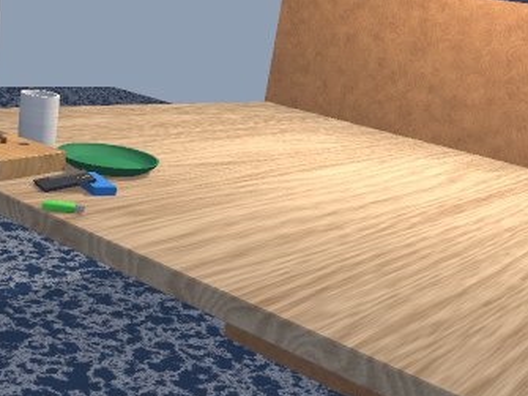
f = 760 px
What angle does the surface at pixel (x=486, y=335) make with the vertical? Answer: ~90°
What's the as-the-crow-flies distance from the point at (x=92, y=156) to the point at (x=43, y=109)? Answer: ~11cm
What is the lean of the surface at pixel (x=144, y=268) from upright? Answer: ~1°
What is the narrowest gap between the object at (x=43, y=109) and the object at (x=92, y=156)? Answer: ~2cm
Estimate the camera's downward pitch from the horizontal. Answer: ~14°
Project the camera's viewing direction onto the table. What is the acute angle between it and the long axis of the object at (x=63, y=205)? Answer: ~76°
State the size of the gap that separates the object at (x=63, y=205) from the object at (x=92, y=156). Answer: ~17cm
